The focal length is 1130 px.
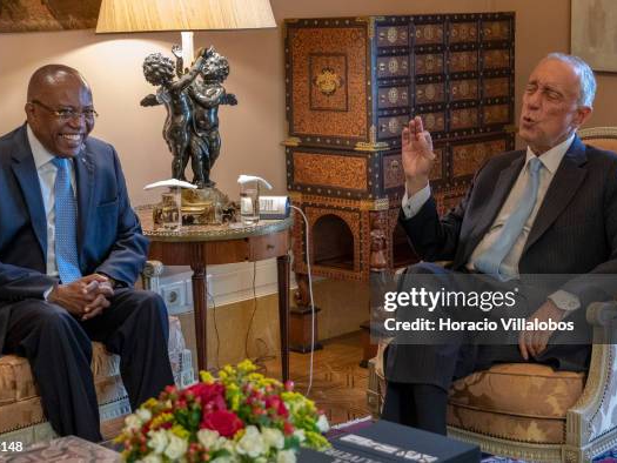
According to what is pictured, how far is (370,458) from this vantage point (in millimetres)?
2418

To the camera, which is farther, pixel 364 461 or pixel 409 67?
pixel 409 67

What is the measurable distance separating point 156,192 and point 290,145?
2.21 ft

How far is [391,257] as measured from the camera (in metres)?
4.92

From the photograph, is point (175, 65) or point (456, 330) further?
point (175, 65)

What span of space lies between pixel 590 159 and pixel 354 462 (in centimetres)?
147

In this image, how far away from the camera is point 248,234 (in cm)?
393

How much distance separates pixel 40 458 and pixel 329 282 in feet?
9.53

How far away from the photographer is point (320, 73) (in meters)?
4.83

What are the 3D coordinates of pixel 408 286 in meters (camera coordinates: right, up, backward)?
(0.30, -0.16, -3.41)

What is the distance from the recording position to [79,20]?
4267 millimetres

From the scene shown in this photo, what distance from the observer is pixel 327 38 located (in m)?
4.77

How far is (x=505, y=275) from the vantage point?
344 cm

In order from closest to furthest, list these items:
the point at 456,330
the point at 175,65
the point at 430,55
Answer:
the point at 456,330, the point at 175,65, the point at 430,55

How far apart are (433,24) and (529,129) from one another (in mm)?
1496

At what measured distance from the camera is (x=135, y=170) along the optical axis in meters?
4.57

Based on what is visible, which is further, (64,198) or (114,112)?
(114,112)

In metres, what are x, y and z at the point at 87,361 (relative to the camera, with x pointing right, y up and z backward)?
(-0.66, -0.39, -3.36)

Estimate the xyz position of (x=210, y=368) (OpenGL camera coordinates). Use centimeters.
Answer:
(-42, -59, -487)

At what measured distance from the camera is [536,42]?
5569 mm

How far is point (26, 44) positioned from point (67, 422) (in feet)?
5.15

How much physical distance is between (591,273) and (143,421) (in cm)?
169

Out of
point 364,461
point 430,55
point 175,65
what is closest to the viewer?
point 364,461
